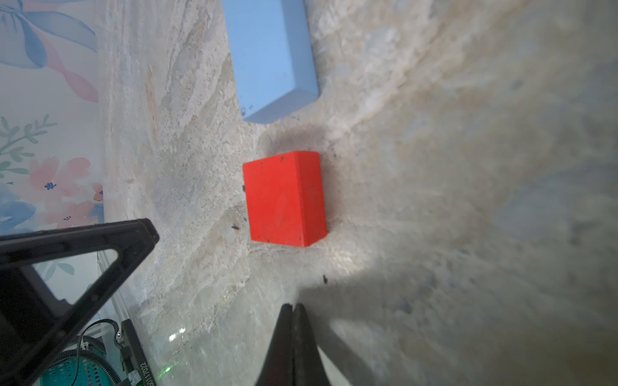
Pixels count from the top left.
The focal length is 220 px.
Q: Quick one: depth of the spot at x=183, y=209? No need to be exact. Tell me briefly.
A: I'd estimate 163 mm.
Q: The spot at x=237, y=132 and the spot at x=323, y=337: distance? No need to be exact. Tell me briefly.
A: Around 98 mm.
Q: closest to cam between the spot at x=323, y=337 and the spot at x=174, y=193? Tell me briefly.
A: The closer one is the spot at x=323, y=337.
Q: Determine whether the spot at x=183, y=257 is positioned farther from the camera than the spot at x=237, y=132.
A: Yep
Q: Give me the range from the camera to the spot at x=280, y=114. No need to be exact. Tell me briefly.
A: Depth: 86 mm.
Q: Distance of the spot at x=434, y=207 from the lens? No need to be exact. Tell me briefly.
A: I'd estimate 60 mm.
Q: Between the spot at x=183, y=257 and the spot at x=434, y=207, how far is it? No need to be exact. Tell me briefly.
A: It comes to 176 mm.
Q: need distance the spot at x=183, y=209 to the spot at x=280, y=114
No need to be exact. Tell me briefly.
A: I'd say 117 mm.
